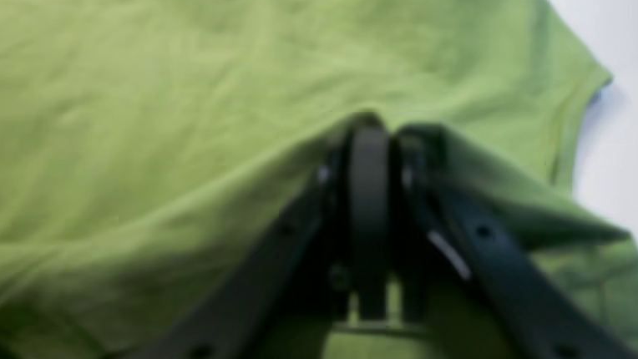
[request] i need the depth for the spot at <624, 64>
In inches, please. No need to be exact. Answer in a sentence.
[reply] The range from the camera to the spot at <624, 64> is 9 in.
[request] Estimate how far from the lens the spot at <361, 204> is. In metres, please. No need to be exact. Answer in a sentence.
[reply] The camera is separated from the spot at <361, 204> by 0.09 m.
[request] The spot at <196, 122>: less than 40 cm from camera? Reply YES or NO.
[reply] YES
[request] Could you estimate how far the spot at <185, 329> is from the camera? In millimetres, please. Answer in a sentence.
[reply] The z-distance from the camera to the spot at <185, 329> is 66 mm.
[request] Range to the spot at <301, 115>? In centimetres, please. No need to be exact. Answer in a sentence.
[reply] Seen from the camera, the spot at <301, 115> lies at a depth of 22 cm.
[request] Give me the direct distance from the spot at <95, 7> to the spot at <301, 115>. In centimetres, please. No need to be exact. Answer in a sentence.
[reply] The Euclidean distance from the spot at <95, 7> to the spot at <301, 115> measures 14 cm.
